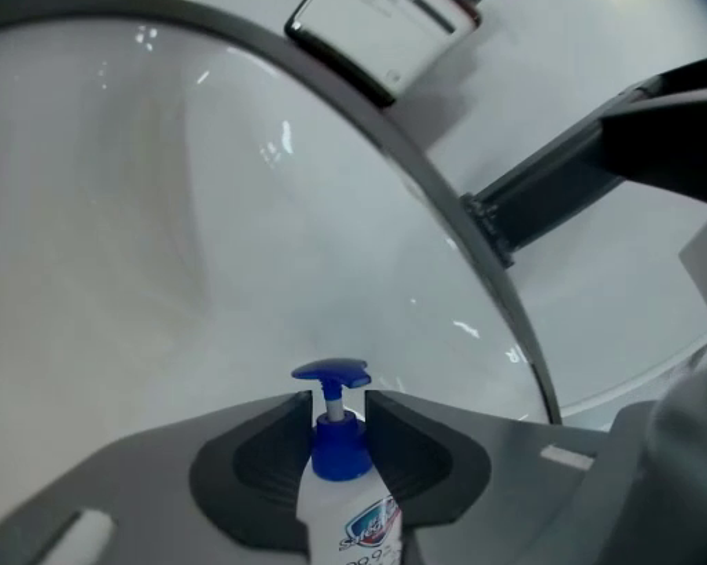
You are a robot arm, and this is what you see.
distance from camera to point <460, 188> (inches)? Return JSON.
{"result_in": 6.5}
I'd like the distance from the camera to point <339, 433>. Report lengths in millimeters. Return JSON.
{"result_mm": 85}
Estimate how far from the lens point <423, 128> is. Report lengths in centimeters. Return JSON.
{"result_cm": 14.5}
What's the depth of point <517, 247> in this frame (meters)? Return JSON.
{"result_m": 0.113}
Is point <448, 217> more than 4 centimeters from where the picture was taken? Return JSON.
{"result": true}
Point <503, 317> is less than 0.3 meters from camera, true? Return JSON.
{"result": true}
